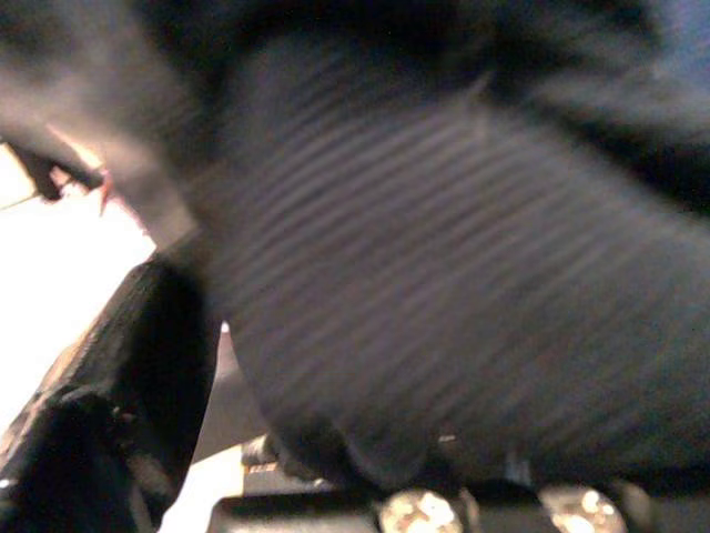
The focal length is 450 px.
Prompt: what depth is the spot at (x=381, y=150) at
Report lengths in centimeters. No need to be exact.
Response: ~5 cm

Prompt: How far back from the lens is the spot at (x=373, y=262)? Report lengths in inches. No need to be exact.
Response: ~2 in

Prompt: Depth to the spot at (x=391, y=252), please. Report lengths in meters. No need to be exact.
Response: ~0.05 m

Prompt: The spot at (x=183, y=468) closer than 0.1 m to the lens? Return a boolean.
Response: true

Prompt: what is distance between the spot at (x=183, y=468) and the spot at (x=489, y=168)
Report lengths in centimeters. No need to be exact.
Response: ~6 cm

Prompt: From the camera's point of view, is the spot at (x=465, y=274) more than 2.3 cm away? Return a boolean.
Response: true

